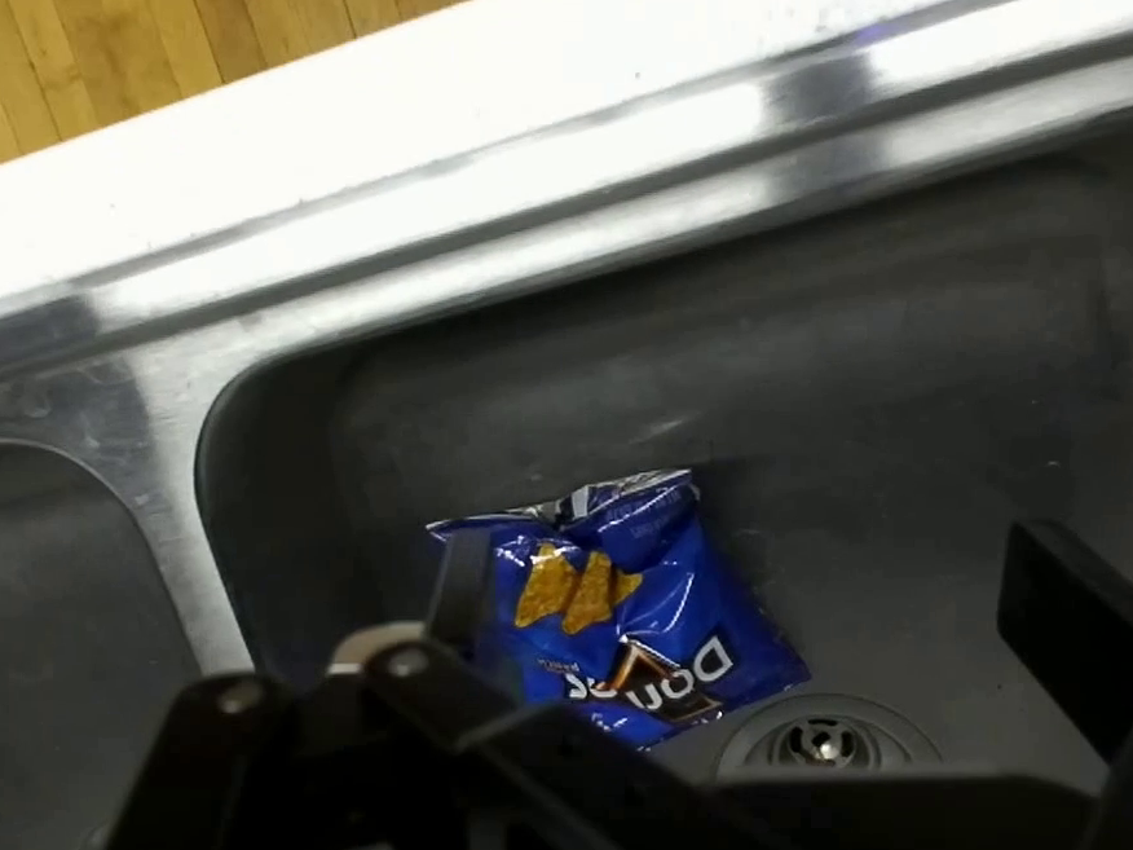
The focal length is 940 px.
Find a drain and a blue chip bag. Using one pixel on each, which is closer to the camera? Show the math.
Drain: at (836, 732), depth: about 45.5 cm
Blue chip bag: at (629, 632), depth: about 40.1 cm
Depths: 40.1 < 45.5
Closer: blue chip bag
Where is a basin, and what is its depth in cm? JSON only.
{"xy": [1048, 338], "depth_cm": 38.3}
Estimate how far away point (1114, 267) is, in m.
0.36
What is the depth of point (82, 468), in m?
0.33
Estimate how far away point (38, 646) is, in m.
0.50
